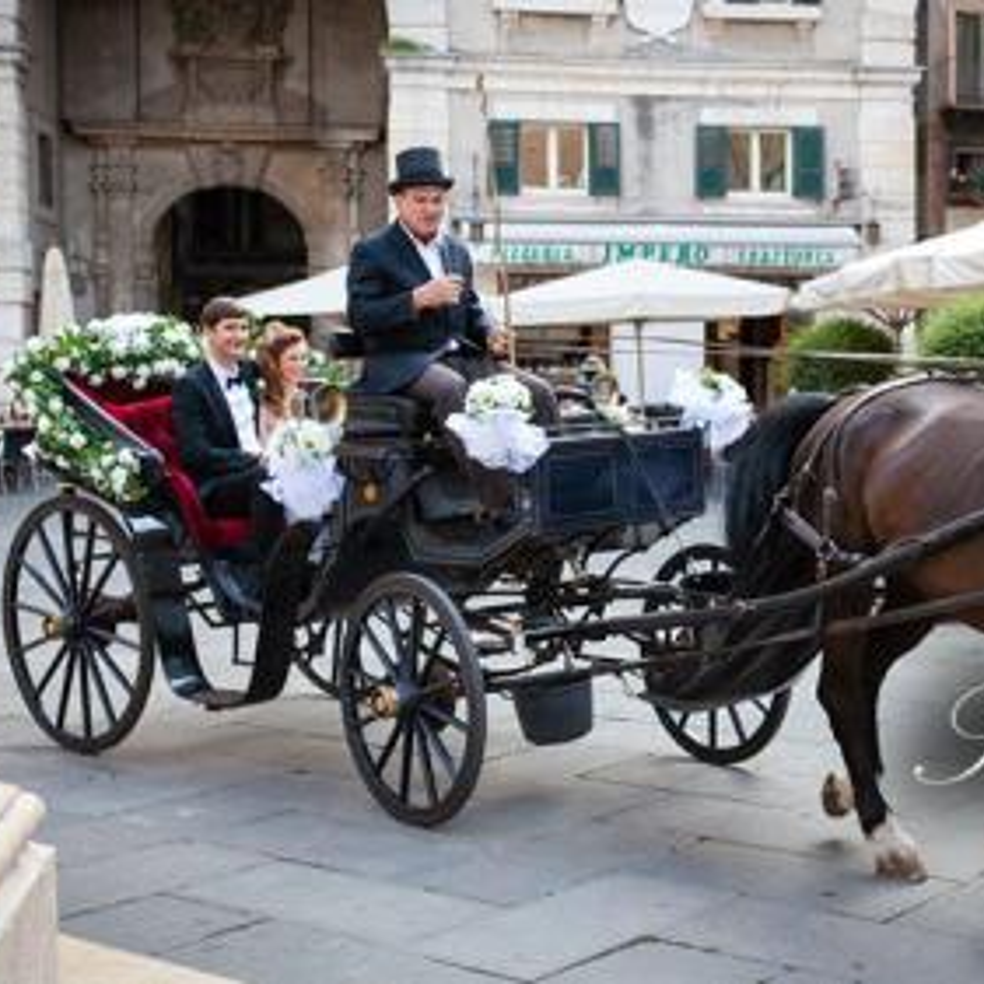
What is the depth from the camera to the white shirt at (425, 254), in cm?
653.9
